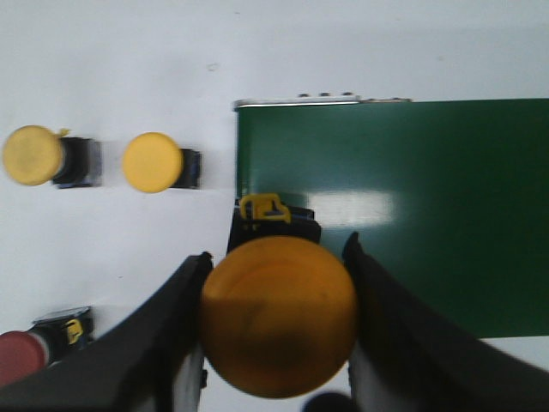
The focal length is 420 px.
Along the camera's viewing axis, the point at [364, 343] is 104 millimetres out.
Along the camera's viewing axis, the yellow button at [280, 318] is 97 millimetres out.
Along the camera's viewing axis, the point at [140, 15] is 344 millimetres out.
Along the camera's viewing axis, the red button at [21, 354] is 259 millimetres out.
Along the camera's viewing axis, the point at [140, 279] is 335 millimetres out.
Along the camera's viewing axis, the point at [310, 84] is 338 millimetres out.
